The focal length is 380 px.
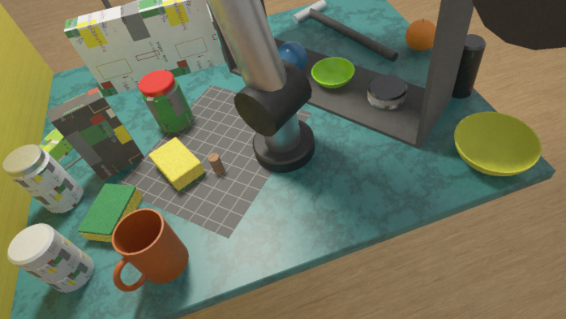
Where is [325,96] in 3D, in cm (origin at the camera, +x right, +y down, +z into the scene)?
(9.8, -14.4, 85.9)

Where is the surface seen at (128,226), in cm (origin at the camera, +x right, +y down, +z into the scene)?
(-24.2, 10.4, 61.9)

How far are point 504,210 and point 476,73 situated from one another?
0.901 m

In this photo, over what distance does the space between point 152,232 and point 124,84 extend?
477mm

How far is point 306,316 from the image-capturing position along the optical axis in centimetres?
131.0

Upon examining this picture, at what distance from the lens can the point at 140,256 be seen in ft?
1.869

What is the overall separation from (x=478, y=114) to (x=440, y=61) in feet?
0.616

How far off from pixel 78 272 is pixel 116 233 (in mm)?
120

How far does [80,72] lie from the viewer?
1.076 meters

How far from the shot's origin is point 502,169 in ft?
2.213

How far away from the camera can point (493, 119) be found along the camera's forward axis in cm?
71.5

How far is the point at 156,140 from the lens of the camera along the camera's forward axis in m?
0.864

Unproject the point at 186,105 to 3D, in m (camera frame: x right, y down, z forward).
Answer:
(-0.211, -0.119, 0.852)

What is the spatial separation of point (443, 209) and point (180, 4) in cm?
70.9

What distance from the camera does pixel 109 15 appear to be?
865 millimetres

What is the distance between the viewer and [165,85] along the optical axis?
782mm

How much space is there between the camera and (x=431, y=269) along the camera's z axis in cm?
133.4
